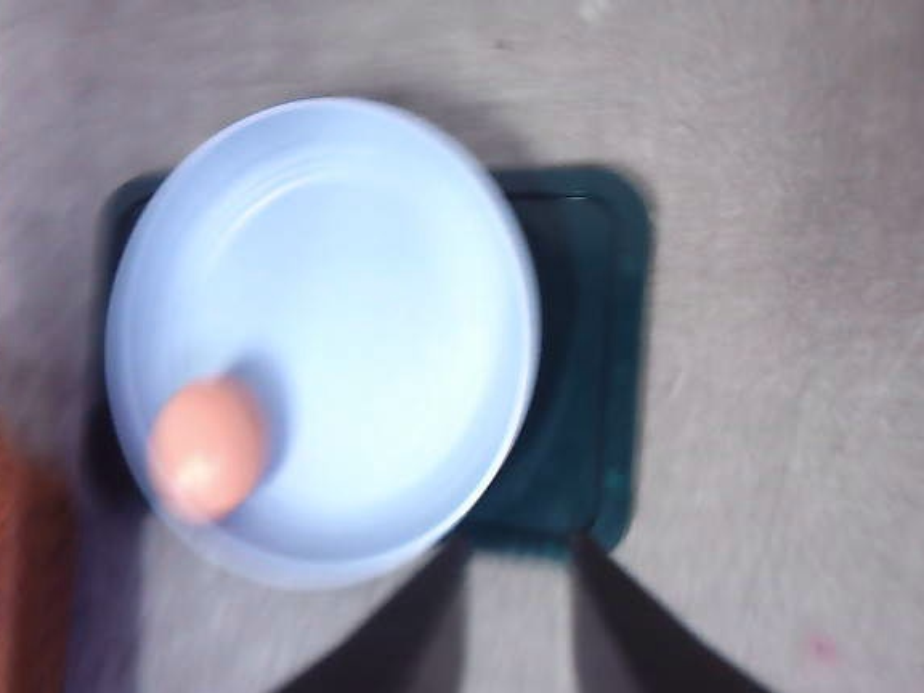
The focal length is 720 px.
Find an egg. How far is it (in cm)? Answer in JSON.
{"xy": [207, 440], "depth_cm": 29.7}
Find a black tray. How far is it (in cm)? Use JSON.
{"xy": [563, 480], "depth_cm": 29.6}
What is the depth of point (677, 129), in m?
0.294
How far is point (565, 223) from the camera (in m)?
0.300
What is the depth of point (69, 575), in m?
0.364
